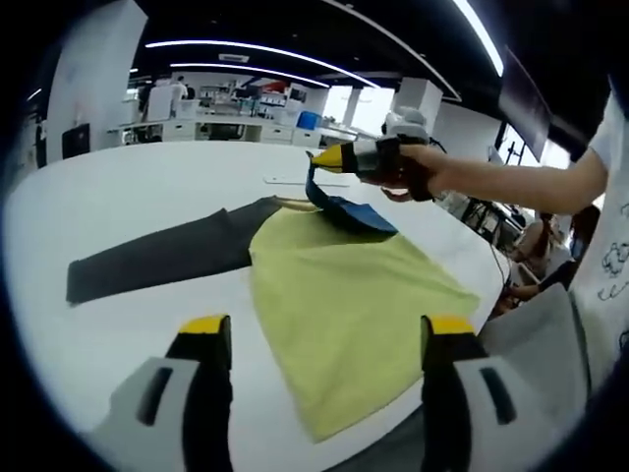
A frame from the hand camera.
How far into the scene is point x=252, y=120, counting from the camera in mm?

2361

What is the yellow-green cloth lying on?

On a white table.

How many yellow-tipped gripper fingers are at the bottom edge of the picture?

There are two yellow-tipped fingers at the bottom edge.

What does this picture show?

A wide-angle view of a white table with a yellow-green and dark grey garment lying on it, while a person's hand holds a yellow-tipped gripper tool over it in a large workspace.

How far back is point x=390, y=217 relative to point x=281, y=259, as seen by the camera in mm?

257

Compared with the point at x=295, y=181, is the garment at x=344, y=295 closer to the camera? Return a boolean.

true

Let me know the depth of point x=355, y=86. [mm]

5637

